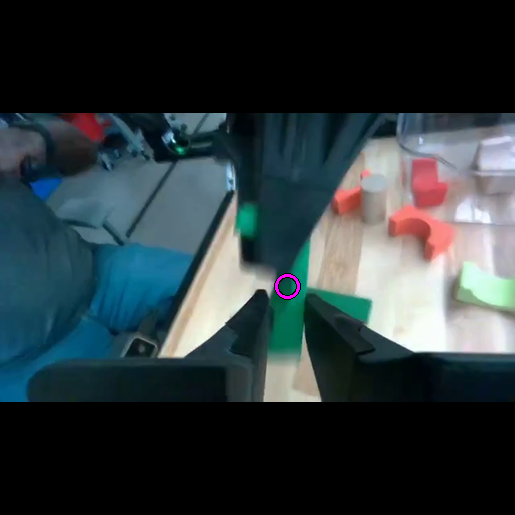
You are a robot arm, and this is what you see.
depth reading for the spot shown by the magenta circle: 0.099 m
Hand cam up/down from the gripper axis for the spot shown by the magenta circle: up
